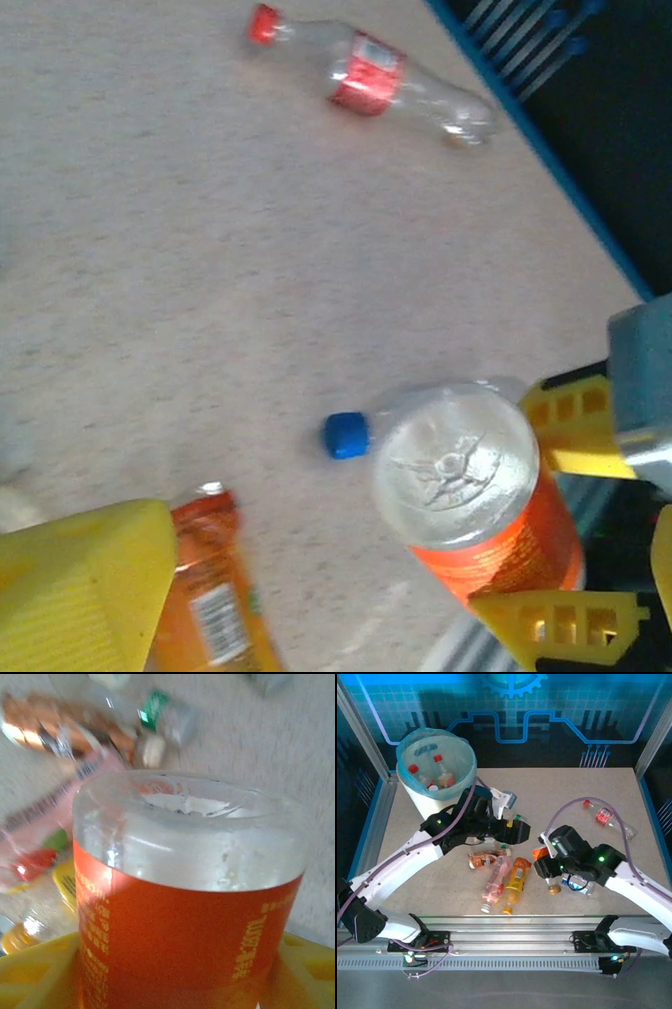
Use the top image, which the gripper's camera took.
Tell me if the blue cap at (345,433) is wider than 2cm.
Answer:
yes
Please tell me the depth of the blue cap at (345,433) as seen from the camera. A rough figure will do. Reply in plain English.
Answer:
The camera sees the blue cap at (345,433) at a depth of 36cm.
